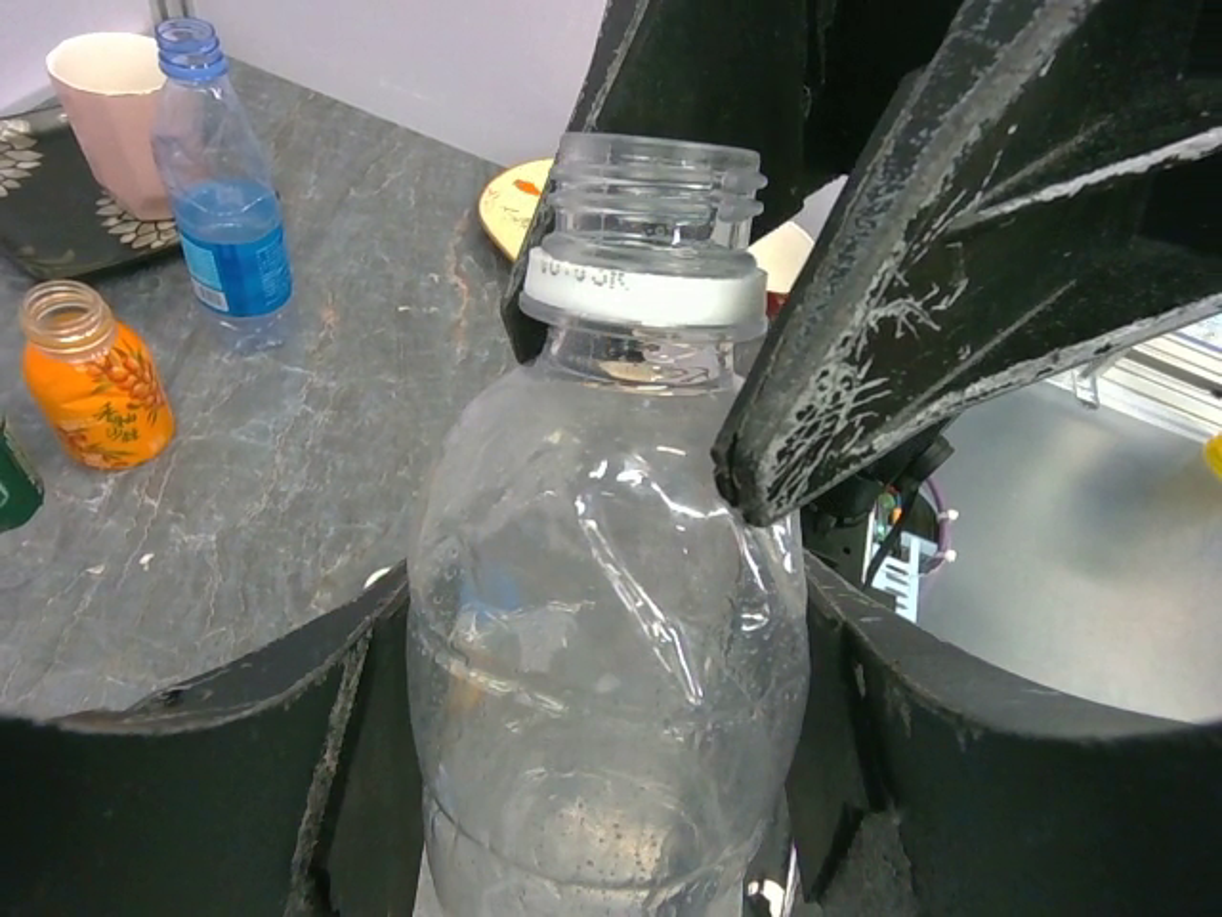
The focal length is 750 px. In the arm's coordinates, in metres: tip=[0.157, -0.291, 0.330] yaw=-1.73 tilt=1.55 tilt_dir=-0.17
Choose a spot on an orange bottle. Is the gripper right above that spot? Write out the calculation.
Orange bottle: pixel (90, 373)
Where the gripper would land: (613, 554)
Gap right in the picture ≈ -0.252 m
Gap up in the picture ≈ 0.215 m
Picture right, in the arm's axes = (cos(yaw), sin(yaw)) = (cos(-1.73), sin(-1.73)) = (-0.159, -0.987)
Picture up, in the arm's axes = (-sin(yaw), cos(yaw)) = (0.987, -0.159)
Move = gap right * picture right + gap up * picture up = -0.252 * (-0.159, -0.987) + 0.215 * (0.987, -0.159) = (0.252, 0.215) m
Target = tip + move = (0.157, -0.291) + (0.252, 0.215) = (0.409, -0.076) m
Length of the move = sqrt(0.252^2 + 0.215^2) = 0.331 m
Lined up (within 0.02 m)? 0.331 >= 0.02, so no
